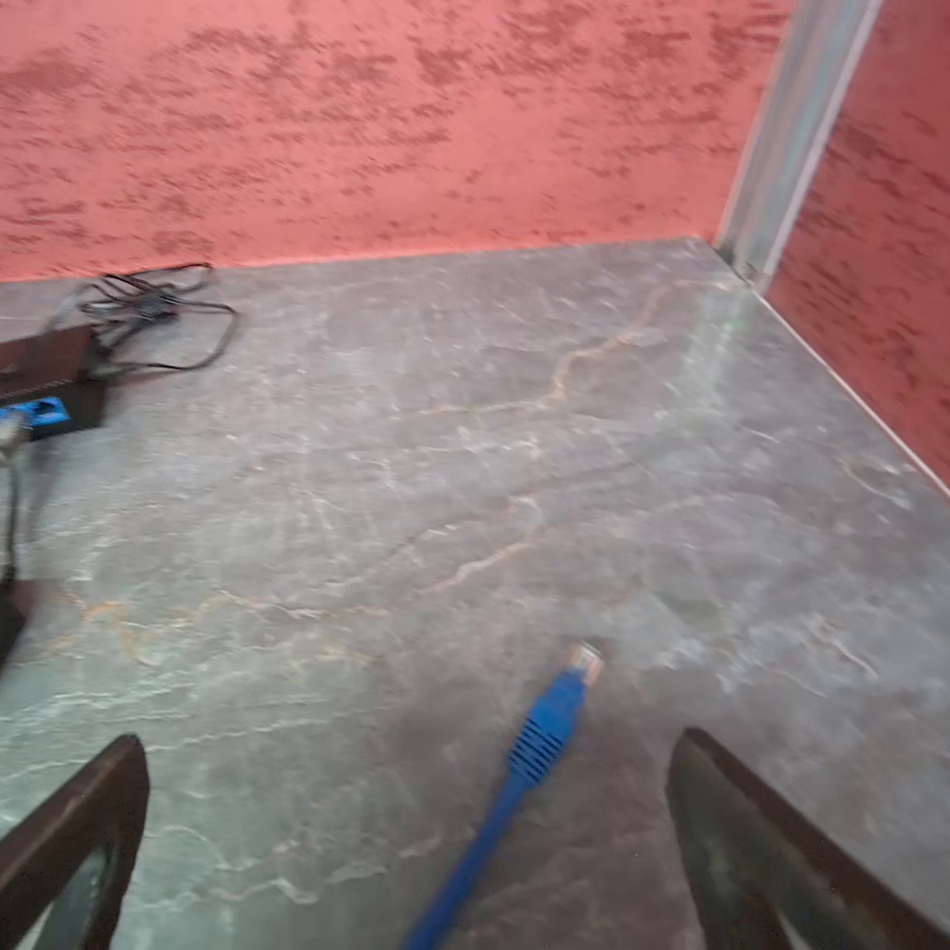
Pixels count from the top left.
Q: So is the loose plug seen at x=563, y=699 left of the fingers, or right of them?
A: Right.
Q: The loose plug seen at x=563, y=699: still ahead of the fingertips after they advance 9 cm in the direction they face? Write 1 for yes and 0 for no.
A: 0
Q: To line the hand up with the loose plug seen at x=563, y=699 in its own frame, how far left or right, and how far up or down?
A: 5.4 cm right / 5.5 cm down.
